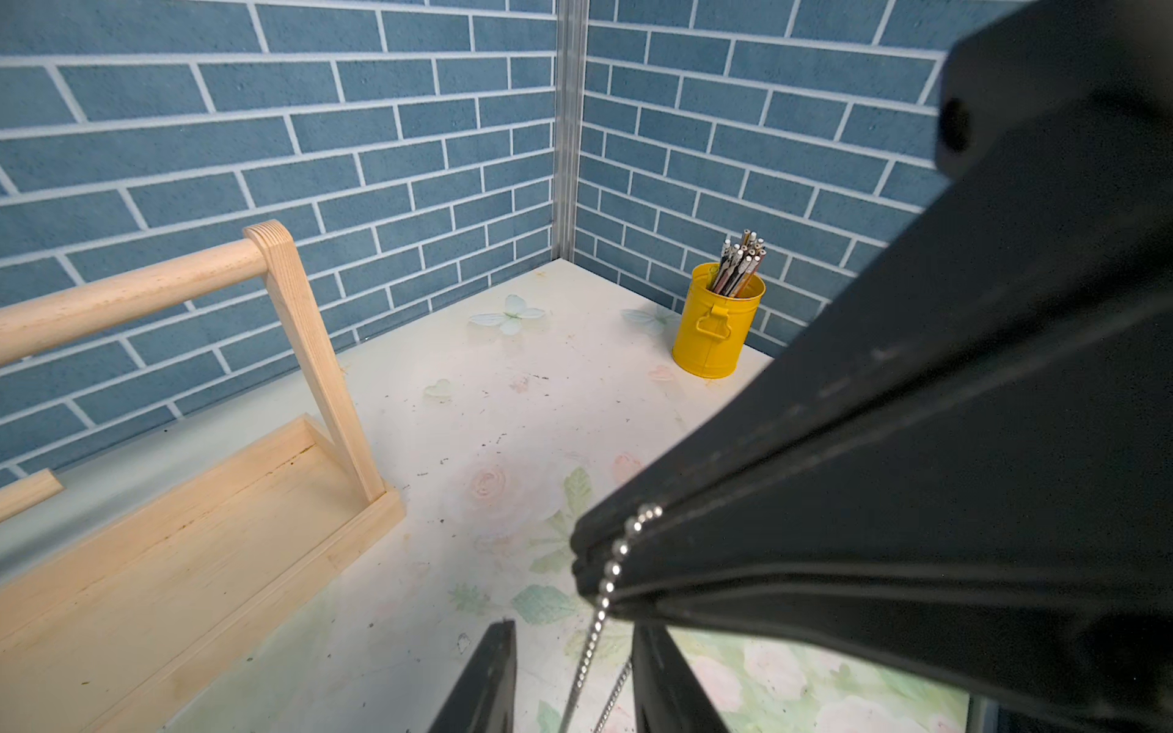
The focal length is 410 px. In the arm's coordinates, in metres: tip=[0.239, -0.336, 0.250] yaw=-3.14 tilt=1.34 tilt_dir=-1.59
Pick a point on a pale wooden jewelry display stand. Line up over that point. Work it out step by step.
Pale wooden jewelry display stand: at (136, 614)
Spot straight below the gripper: (573, 625)
Offset right in the picture: about -0.315 m
Offset up in the picture: about 0.097 m
Picture right, in the arm's axes = (cos(yaw), sin(yaw)) = (cos(-3.14), sin(-3.14)) = (-1.000, -0.002)
Picture up, in the arm's axes = (-sin(yaw), cos(yaw)) = (0.002, -1.000)
Move = offset right * picture right + offset up * picture up = -0.315 * (-1.000, -0.002) + 0.097 * (0.002, -1.000) = (0.315, -0.096) m
Goal = tip + move = (0.239, -0.336) + (0.315, -0.096) = (0.554, -0.432) m
Distance to move = sqrt(0.315^2 + (-0.096)^2) = 0.329 m
Lined up to begin with (within 0.02 m)? 0.329 >= 0.02, so no
